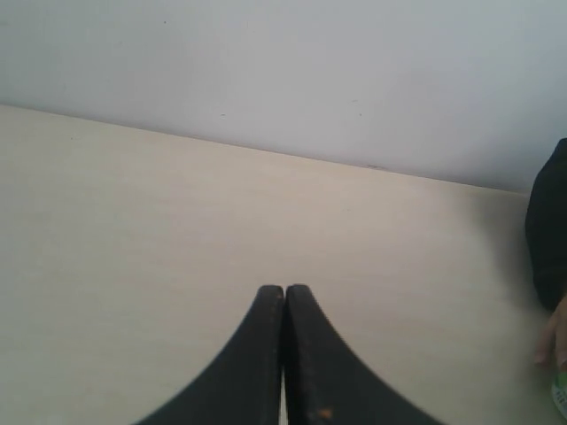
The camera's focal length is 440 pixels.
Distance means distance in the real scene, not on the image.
Distance (the spot at (87, 216), the spot at (244, 30)) - 13 inches
the spot at (368, 143) camera depth - 27 inches
farther item, the spot at (87, 216) vs the spot at (244, 30) - the spot at (244, 30)
farther-by the spot at (192, 329) vs the spot at (270, 300) - 10 inches
estimated 3D distance, the spot at (162, 397) to the spot at (368, 143) - 19 inches
